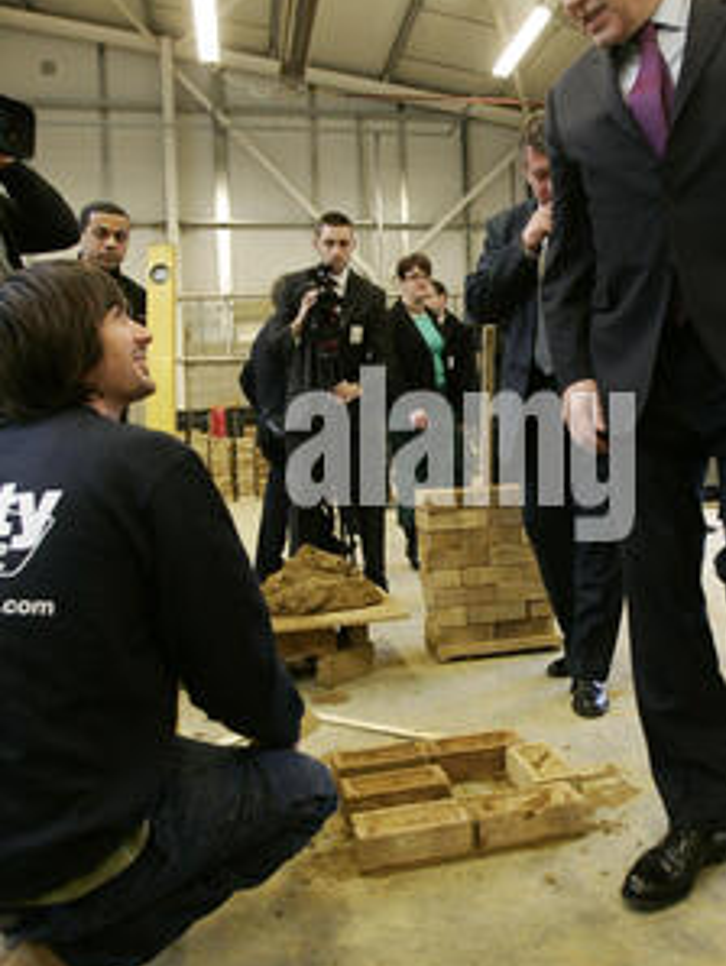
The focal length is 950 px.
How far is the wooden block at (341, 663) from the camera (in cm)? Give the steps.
Edges: (316, 671), (373, 658)
True size ≈ 22.5 cm
Size in the image = √((373 − 316)² + (671 − 658)²) = 58 px
Distance = focal length × true size / size in the image = 950 × 22.5 / 58 = 368.5 cm
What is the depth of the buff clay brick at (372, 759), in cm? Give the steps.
Edges: (328, 765), (424, 750)
True size ≈ 25.2 cm
Size in the image = √((424 − 328)² + (765 − 750)²) = 97 px
Distance = focal length × true size / size in the image = 950 × 25.2 / 97 = 246.8 cm
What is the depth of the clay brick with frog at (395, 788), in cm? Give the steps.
Edges: (340, 795), (448, 779)
True size ≈ 26.4 cm
Size in the image = √((448 − 340)² + (795 − 779)²) = 109 px
Distance = focal length × true size / size in the image = 950 × 26.4 / 109 = 230.1 cm
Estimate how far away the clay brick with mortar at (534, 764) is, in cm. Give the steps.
Edges: (505, 769), (570, 769)
True size ≈ 16.6 cm
Size in the image = 570 − 505 = 65 px
Distance = focal length × true size / size in the image = 950 × 16.6 / 65 = 242.6 cm
